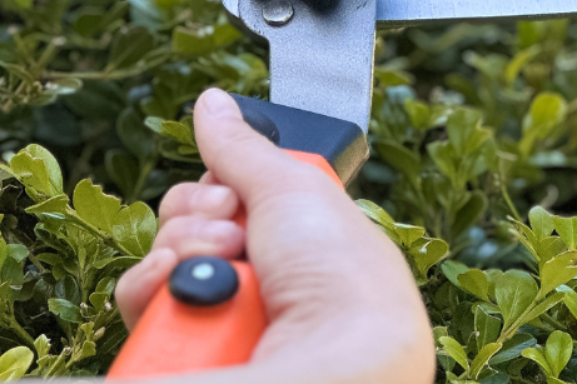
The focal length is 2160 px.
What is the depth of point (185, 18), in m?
0.756
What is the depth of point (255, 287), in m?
0.536
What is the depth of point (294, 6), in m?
0.650
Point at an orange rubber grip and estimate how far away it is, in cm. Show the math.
Position in the image: (199, 325)
Edges: (113, 379), (339, 183)
Size in the image = sqrt((339 - 113)**2 + (379 - 183)**2) = 299 px
Actual size ~ 7.3 cm
Distance from the camera = focal length * actual size / size in the image = 2160 * 7.3 / 299 = 52.7 cm
